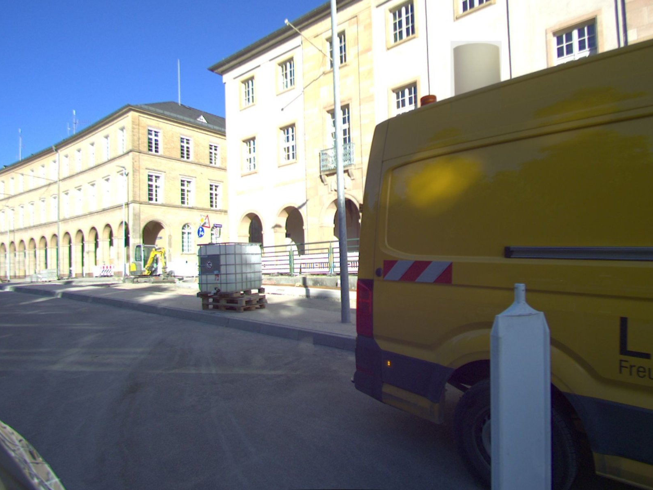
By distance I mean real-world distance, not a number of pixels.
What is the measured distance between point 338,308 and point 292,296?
3641mm

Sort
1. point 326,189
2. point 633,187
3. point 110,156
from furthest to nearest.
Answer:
point 110,156 → point 326,189 → point 633,187

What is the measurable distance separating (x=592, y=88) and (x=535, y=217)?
71 centimetres

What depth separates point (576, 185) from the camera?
83.7 inches

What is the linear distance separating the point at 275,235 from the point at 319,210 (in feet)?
11.7

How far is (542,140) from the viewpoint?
227cm

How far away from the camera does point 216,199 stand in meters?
47.3

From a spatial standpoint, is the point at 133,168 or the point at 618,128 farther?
the point at 133,168

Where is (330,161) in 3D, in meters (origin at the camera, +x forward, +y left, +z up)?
(20.42, -0.23, 4.07)

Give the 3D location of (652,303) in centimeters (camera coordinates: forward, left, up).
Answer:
(183, -151, -26)

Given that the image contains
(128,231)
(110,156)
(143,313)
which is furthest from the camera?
(128,231)

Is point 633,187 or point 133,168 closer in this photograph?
point 633,187

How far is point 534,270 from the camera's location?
2.22m

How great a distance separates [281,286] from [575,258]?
13.3 meters

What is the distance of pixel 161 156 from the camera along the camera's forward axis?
118 feet

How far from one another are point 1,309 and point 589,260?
14793 mm

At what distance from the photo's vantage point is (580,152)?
2115 millimetres

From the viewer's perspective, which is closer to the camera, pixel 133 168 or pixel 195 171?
pixel 133 168

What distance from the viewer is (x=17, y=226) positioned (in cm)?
5089

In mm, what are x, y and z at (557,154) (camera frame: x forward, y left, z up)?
(2196, -1276, 487)

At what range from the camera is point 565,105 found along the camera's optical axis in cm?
220

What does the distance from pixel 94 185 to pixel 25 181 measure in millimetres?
18509

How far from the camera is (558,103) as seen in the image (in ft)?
7.33
